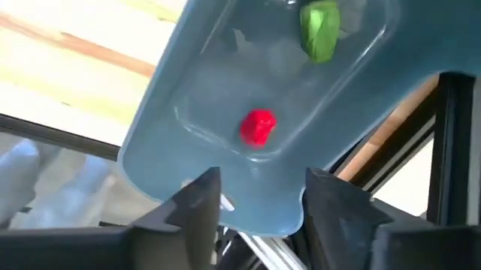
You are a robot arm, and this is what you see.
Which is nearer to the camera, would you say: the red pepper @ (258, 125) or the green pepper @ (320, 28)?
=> the green pepper
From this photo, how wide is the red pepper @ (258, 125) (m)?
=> around 0.026 metres
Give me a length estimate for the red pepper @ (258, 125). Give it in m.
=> around 0.038 metres
